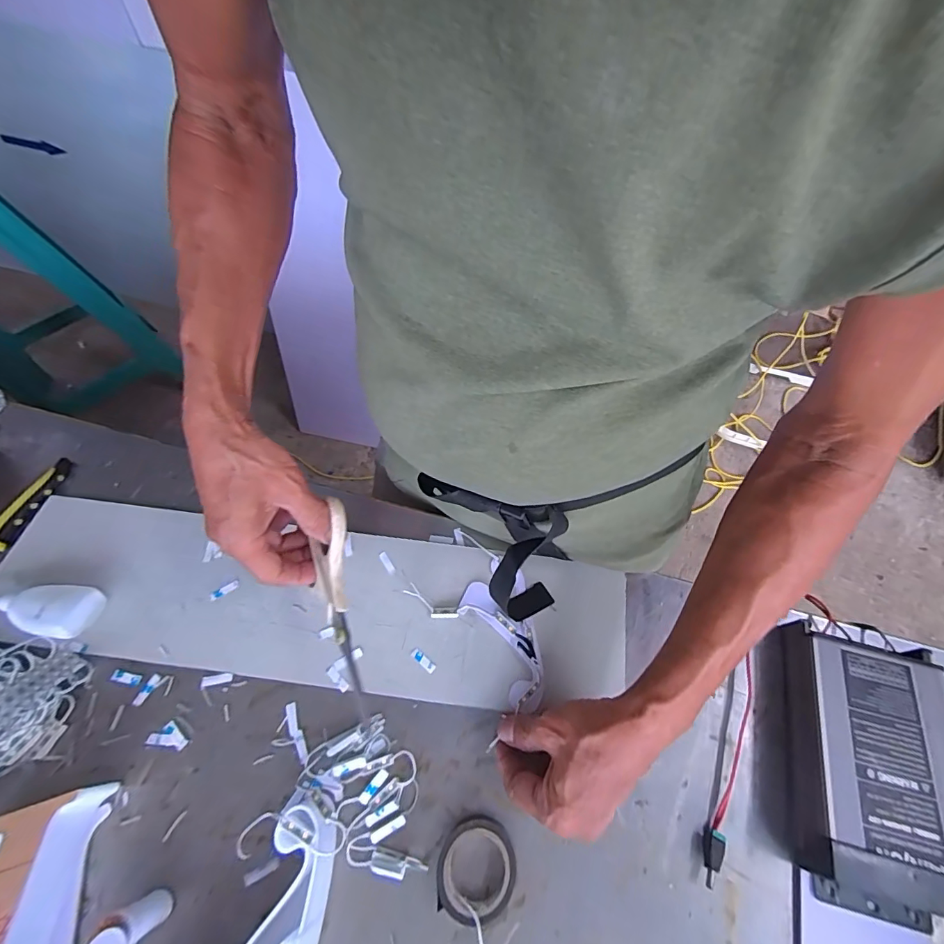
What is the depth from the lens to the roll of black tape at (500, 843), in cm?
33.2
